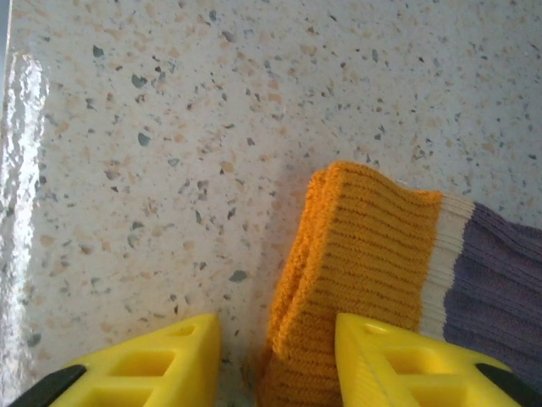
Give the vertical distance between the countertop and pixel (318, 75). Approx. 0.0 cm.
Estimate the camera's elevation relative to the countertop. Approx. 9.8 cm.
